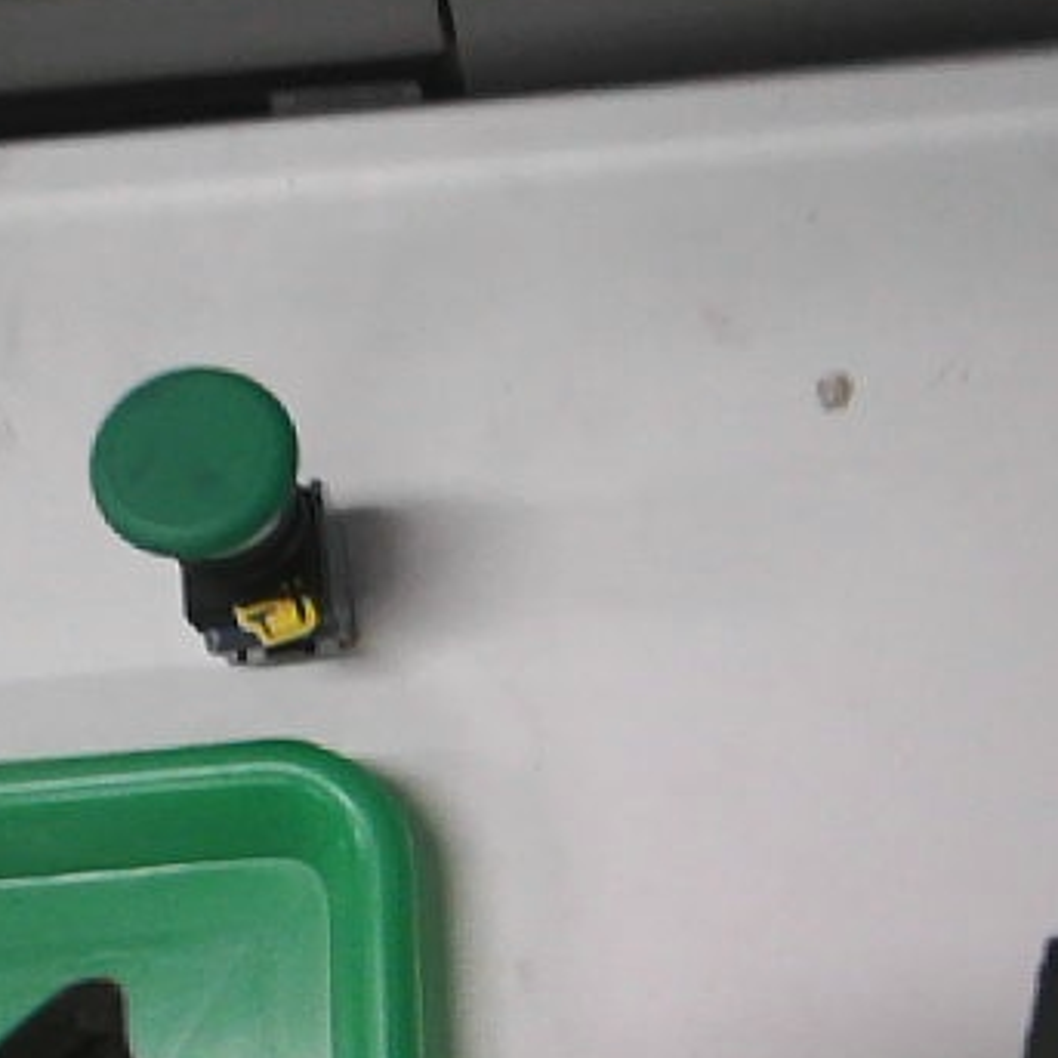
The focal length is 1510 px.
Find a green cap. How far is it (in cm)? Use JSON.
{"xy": [192, 467], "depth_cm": 27.7}
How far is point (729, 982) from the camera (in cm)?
32.0
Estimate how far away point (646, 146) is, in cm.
38.8
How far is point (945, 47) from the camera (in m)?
0.395
